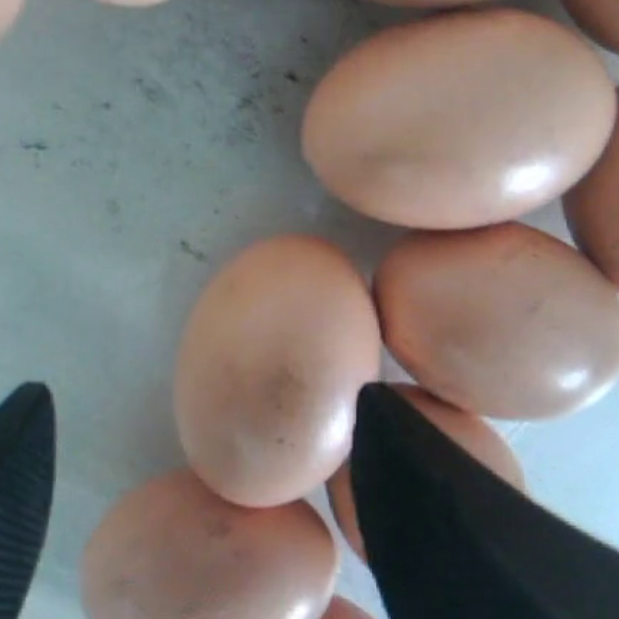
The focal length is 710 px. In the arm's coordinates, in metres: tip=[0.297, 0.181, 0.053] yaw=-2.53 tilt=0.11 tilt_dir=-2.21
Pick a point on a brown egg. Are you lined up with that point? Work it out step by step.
Brown egg: at (279, 354)
Going straight down, the gripper lands at: (202, 387)
Error right in the picture ≈ 0.016 m
Error up in the picture ≈ 0.005 m
Picture right, in the arm's axes = (cos(yaw), sin(yaw)) = (cos(-2.53), sin(-2.53)) = (-0.819, -0.574)
Picture up, in the arm's axes = (-sin(yaw), cos(yaw)) = (0.574, -0.819)
Move = error right · picture right + error up · picture up = 0.016 · (-0.819, -0.574) + 0.005 · (0.574, -0.819) = (-0.010, -0.013) m
Goal = tip + move = (0.297, 0.181) + (-0.010, -0.013) = (0.287, 0.168) m
Distance to move = √((-0.010)² + (-0.013)²) = 0.016 m
Lined up (within 0.02 m)? 0.016 < 0.02, so yes
